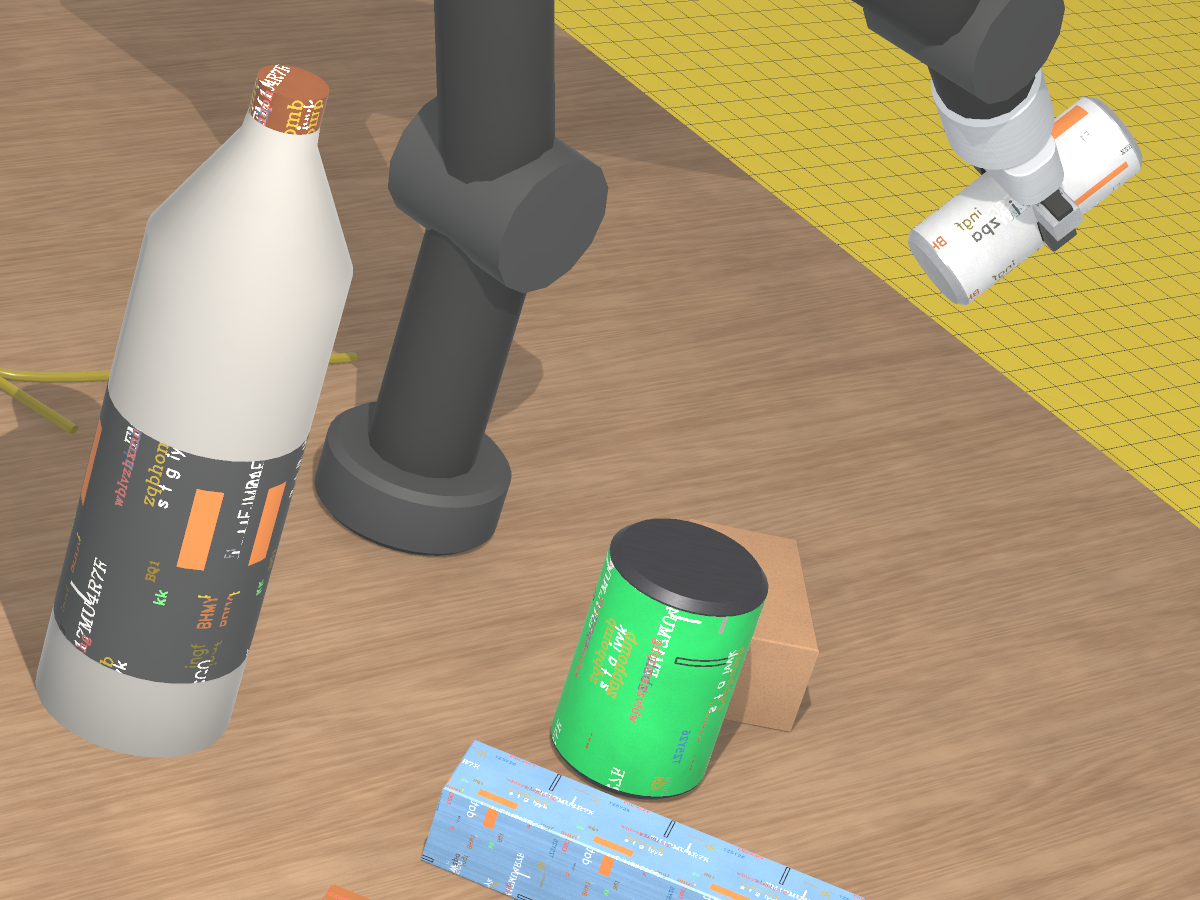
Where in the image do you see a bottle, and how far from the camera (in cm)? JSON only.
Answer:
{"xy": [201, 436], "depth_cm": 165.9}

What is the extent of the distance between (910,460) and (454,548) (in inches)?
12.83

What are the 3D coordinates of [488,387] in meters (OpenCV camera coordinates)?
(-0.054, -0.030, 1.926)

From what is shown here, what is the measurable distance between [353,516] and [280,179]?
342 millimetres

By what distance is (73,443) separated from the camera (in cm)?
194.5

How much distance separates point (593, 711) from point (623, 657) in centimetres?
3.4

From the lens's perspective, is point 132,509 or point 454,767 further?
point 454,767

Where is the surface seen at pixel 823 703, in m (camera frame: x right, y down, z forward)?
(0.108, 0.122, 1.928)

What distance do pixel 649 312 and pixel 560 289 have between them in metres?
0.051

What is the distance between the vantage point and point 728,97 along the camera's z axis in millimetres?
4094

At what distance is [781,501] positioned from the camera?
2.086 metres

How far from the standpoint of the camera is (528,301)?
2.199m

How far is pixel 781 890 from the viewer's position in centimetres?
171.4

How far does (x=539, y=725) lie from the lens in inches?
72.65

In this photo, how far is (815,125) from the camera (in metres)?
4.093

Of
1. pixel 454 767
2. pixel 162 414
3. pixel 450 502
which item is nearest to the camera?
pixel 162 414

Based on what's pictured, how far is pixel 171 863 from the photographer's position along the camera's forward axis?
168.1cm

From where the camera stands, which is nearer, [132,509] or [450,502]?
[132,509]
